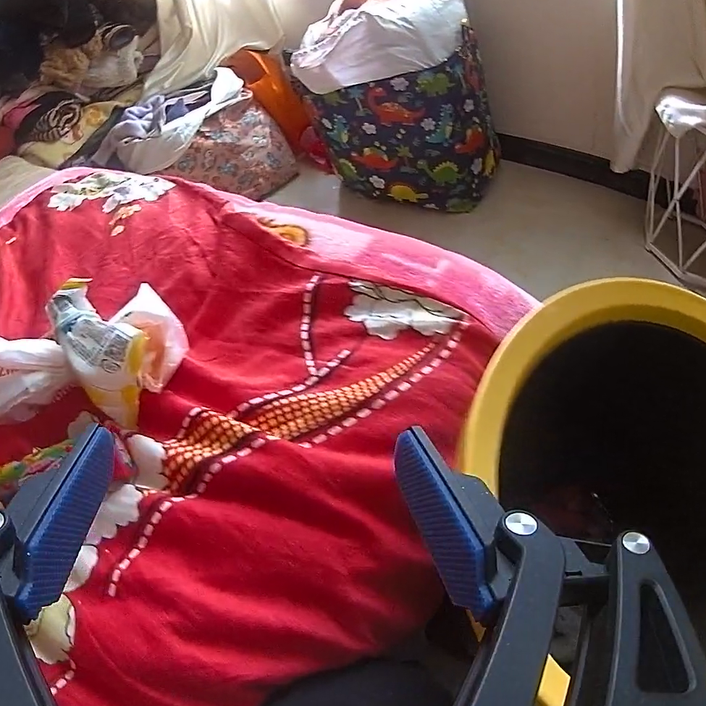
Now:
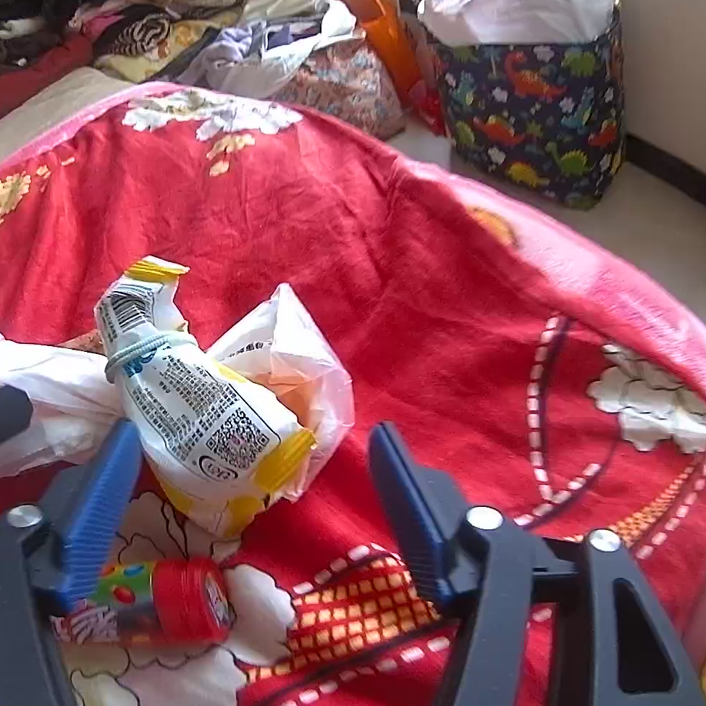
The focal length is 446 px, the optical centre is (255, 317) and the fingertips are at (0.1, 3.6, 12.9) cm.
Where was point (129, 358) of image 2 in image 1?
[64, 324]
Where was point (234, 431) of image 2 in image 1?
[114, 343]
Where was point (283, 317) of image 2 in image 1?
[142, 296]
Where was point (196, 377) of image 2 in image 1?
[97, 327]
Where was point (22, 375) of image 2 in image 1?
[6, 350]
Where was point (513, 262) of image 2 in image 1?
[291, 250]
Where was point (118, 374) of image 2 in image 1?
[60, 334]
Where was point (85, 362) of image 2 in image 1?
[44, 343]
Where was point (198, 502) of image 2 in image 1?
[106, 394]
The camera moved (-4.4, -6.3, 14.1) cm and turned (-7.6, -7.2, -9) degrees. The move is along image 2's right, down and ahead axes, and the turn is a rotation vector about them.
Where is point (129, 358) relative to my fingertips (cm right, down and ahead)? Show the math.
Match in image 1: (64, 324)
Lens distortion: small
Corrected for the turn = (64, 324) rotated by (7.6, 7.2, 9) degrees = (131, 241)
Disparity in y = 241 - 358 = -117 px
Pixels from centre = 241 - 317 = -76 px
Depth = (focal length * move down - pixels from centre * move ahead) / disparity = (446 * (-6.3) - (-76) * 14.1) / (-117) = (-2809.8 - (-1071.6)) / (-117) = -1738.2 / (-117) = 14.9 cm
Right of the camera = (x - centre x) * depth / focal length = (129 - 255) * 14.9 / 446 = -4.2 cm
Down from the camera = (y - centre y) * depth / focal length = (358 - 317) * 14.9 / 446 = 1.4 cm
Offset = (right, down, depth) - fingertips = (-4.2, 1.4, 14.9) - (0.1, 3.6, 12.9) = (-4.3, -2.2, 2.0) cm
Is that point where the fingertips would close? no
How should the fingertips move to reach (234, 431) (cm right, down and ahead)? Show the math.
Match in image 1: (114, 343)
Lens distortion: small
Corrected for the turn = (114, 343) rotated by (7.6, 7.2, 9) degrees = (175, 267)
Disparity in y = 267 - 431 = -164 px
Pixels from centre = 267 - 317 = -50 px
Depth = (focal length * move down - pixels from centre * move ahead) / disparity = (446 * (-6.3) - (-50) * 14.1) / (-164) = (-2809.8 - (-705)) / (-164) = -2104.8 / (-164) = 12.8 cm
Right of the camera = (x - centre x) * depth / focal length = (234 - 255) * 12.8 / 446 = -0.6 cm
Down from the camera = (y - centre y) * depth / focal length = (431 - 317) * 12.8 / 446 = 3.3 cm
Offset = (right, down, depth) - fingertips = (-0.6, 3.3, 12.8) - (0.1, 3.6, 12.9) = (-0.7, -0.3, -0.1) cm
Is that point where the fingertips would close? yes
